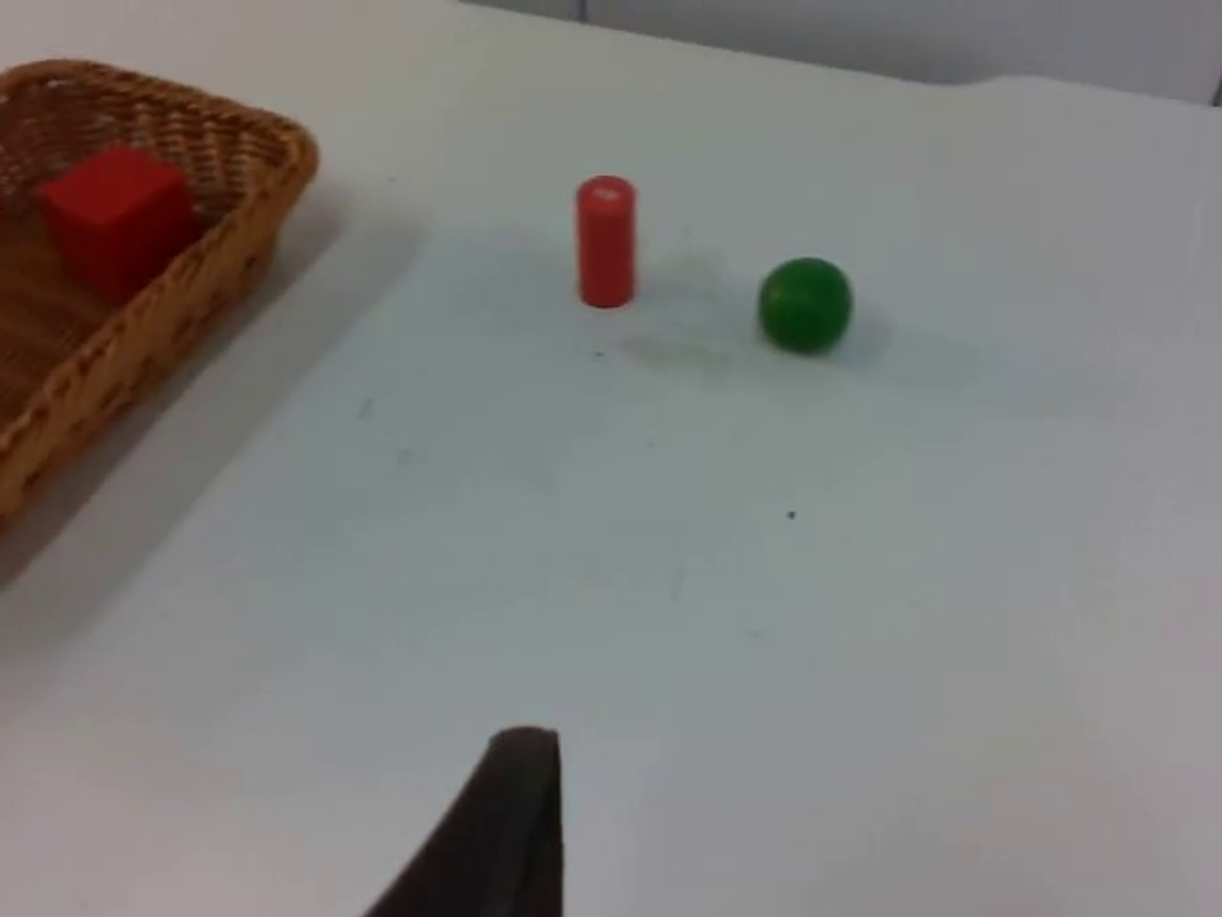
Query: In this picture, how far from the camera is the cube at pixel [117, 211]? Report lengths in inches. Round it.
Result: Roughly 21in.
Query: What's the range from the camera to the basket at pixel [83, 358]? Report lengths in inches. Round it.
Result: Roughly 19in.
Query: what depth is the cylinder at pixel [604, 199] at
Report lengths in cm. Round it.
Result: Roughly 54cm.
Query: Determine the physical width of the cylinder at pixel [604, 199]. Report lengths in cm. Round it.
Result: Roughly 3cm.
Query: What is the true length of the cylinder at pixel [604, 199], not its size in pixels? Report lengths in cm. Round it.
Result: Roughly 6cm.
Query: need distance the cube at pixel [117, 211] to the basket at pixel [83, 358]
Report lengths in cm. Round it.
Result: Roughly 9cm.
